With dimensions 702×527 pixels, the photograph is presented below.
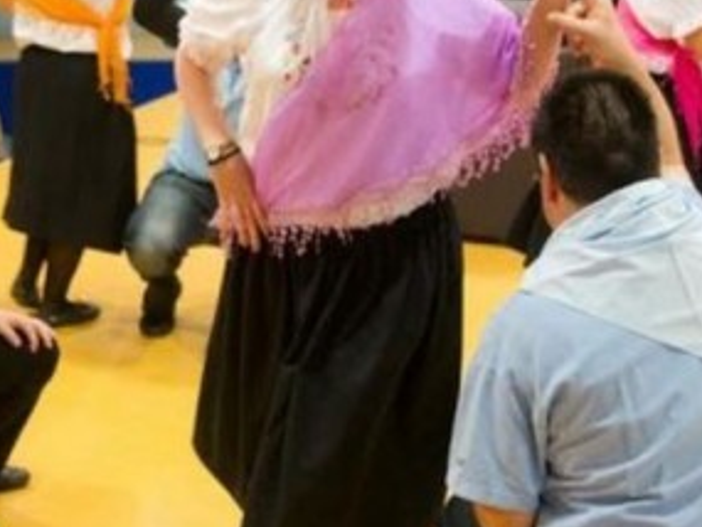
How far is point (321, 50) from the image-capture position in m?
2.11

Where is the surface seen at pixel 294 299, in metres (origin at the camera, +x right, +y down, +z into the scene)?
(-0.08, 0.05, 2.25)

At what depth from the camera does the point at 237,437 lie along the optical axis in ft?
7.79

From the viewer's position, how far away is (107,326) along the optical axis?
14.3 ft

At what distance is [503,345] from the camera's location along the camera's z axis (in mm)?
1866

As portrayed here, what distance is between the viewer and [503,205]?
5.13 metres

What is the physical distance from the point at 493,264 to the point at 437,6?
9.27 ft

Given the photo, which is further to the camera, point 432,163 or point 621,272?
point 432,163

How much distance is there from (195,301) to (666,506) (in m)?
2.83

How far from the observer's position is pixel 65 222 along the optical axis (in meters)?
4.20

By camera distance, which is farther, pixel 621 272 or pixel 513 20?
pixel 513 20

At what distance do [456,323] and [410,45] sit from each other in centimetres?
44

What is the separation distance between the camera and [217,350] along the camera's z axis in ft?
7.76

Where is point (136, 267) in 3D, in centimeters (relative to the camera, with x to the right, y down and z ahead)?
(-58, 1, 411)

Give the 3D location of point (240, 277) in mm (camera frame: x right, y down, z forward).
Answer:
(-168, 20, 2314)

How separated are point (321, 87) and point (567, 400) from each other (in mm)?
567

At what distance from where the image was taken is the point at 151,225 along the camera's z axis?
4.06m

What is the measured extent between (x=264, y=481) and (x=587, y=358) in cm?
63

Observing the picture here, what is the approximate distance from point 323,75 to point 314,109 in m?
0.05

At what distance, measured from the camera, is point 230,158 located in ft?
7.18
